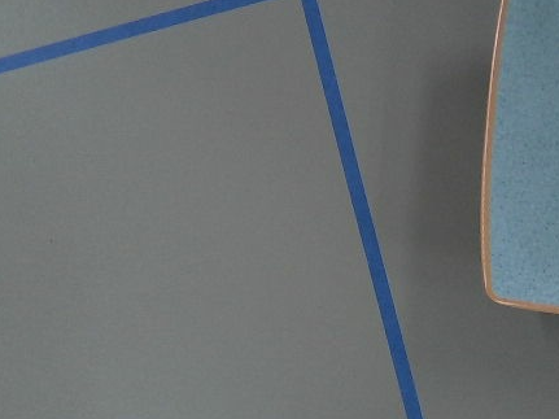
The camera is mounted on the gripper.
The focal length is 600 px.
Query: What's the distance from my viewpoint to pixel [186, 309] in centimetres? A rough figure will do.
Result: 41
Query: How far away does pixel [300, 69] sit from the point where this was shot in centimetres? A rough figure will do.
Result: 40
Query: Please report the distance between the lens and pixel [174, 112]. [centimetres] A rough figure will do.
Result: 41
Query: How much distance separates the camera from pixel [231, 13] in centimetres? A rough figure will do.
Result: 41
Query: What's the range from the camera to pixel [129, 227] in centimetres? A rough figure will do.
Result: 41
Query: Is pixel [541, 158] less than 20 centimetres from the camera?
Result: no
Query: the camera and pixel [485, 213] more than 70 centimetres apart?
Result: no
